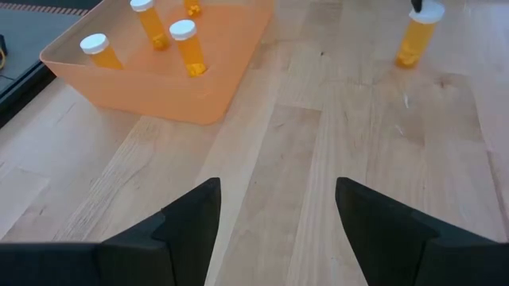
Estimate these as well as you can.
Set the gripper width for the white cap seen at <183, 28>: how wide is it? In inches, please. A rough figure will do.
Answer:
1 in
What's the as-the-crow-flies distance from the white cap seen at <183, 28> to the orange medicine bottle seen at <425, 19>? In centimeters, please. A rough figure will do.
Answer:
23 cm
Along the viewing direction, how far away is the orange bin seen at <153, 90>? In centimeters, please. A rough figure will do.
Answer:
23 cm
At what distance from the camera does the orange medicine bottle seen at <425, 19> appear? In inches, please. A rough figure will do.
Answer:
9 in
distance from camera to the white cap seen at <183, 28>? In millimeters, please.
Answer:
255 mm
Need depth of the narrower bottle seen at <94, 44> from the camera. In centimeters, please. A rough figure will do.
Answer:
26 cm
